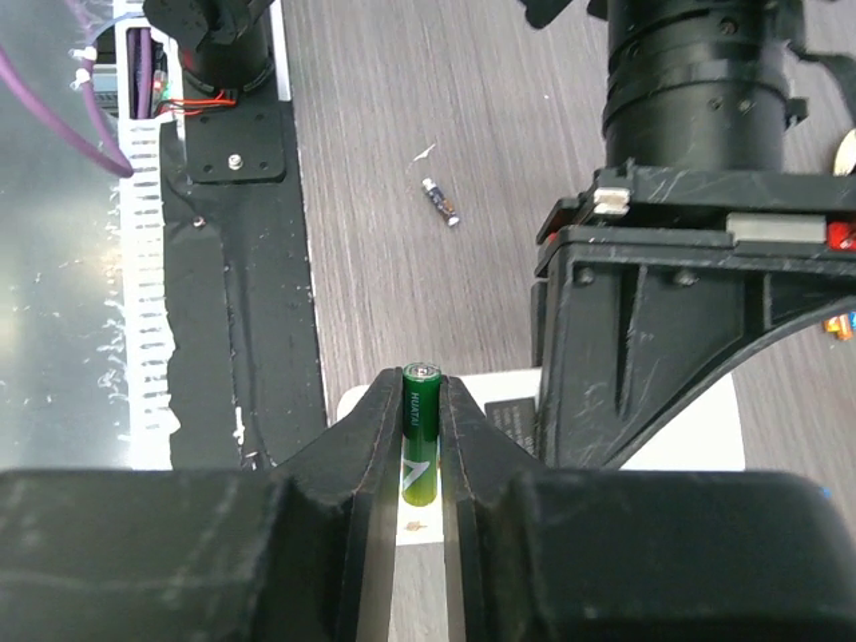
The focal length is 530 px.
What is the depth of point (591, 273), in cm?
15.7
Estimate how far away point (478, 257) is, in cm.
41.3
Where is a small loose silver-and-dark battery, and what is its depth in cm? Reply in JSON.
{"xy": [439, 201], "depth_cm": 40.9}
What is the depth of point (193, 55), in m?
0.354
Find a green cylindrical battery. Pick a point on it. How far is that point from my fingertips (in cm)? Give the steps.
Where the fingertips would meet: pixel (420, 384), depth ≈ 14.9 cm
Green cylindrical battery: pixel (420, 436), depth ≈ 14.1 cm
Forward = object depth − fingertip depth = 14.1 − 14.9 = -0.8 cm
Right of the fingertips ≈ 0.0 cm
Down from the fingertips ≈ 1.3 cm
Distance = √(forward² + right² + down²) = √((-0.8)² + 0.0² + 1.3²) = 1.5 cm
